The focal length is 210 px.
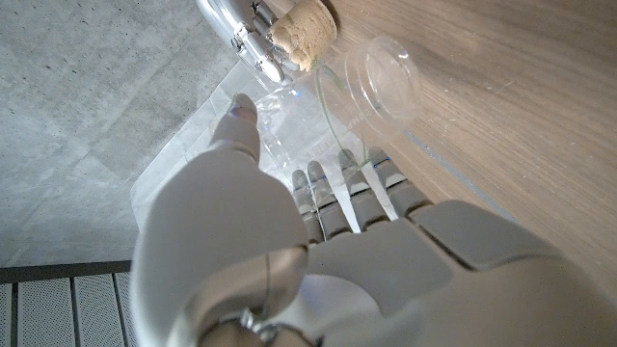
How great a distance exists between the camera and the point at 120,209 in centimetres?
118.0

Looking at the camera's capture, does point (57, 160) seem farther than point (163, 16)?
Yes

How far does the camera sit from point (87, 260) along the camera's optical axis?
1.284 meters

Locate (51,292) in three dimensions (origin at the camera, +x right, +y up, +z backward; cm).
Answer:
(-129.7, -53.5, -110.5)

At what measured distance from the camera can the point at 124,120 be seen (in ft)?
2.993

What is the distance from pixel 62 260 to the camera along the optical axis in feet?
3.879

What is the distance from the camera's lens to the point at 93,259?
1307 millimetres

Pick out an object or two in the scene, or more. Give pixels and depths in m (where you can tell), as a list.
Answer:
- sugar cup (304,35): 0.278 m
- empty cup (379,79)

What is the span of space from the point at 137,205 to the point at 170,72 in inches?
22.85

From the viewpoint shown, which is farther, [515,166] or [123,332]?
[123,332]

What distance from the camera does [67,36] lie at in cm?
66.9

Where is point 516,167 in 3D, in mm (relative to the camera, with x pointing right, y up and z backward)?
(207, 11, -209)

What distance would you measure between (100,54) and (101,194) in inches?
25.37

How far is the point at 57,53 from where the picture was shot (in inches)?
26.72

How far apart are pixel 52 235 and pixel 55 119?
0.634 meters

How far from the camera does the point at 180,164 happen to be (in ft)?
3.154

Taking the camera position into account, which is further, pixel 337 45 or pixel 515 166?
pixel 337 45

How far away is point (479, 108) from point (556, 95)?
5.9cm
